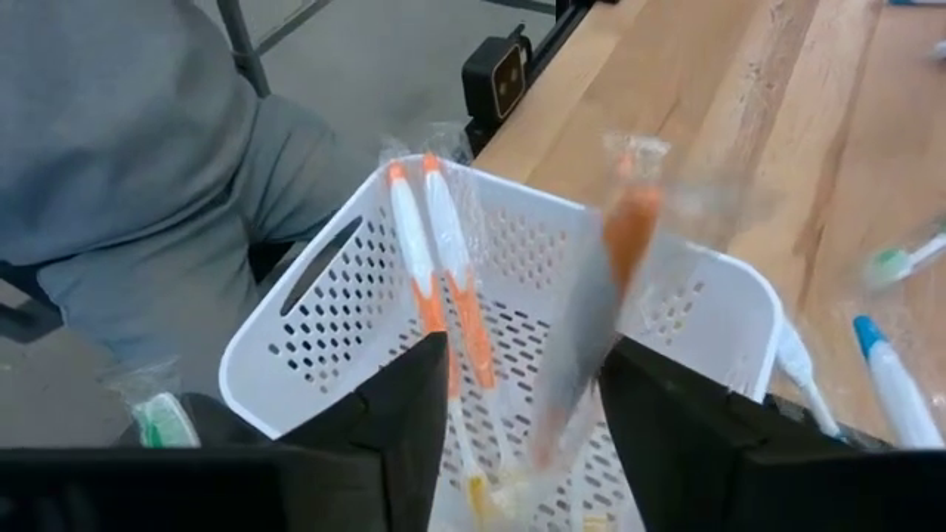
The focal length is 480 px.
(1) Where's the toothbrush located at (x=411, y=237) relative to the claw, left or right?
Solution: Left.
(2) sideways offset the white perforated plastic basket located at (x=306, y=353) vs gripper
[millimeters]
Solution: Left: 96 mm.
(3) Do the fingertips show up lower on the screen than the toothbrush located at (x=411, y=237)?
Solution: Yes.
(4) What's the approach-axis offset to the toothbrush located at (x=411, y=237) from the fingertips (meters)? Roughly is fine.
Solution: 0.13 m.
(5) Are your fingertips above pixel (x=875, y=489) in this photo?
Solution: Yes.
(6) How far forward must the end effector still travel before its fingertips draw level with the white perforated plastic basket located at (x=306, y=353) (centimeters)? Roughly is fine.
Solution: 11 cm.
